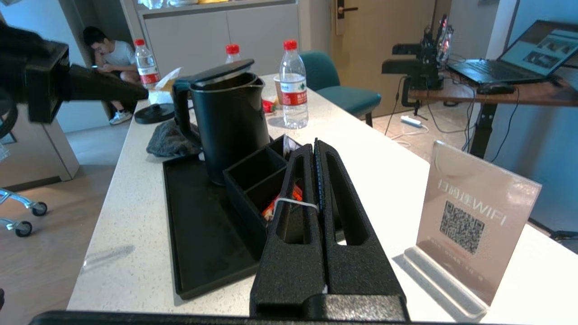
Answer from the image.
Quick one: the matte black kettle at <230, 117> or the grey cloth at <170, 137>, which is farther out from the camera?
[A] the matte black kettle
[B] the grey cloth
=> B
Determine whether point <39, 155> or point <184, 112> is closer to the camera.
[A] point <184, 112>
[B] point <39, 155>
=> A
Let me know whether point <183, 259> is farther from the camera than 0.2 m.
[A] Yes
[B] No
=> A
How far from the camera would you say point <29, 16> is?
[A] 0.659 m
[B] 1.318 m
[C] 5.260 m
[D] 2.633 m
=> D
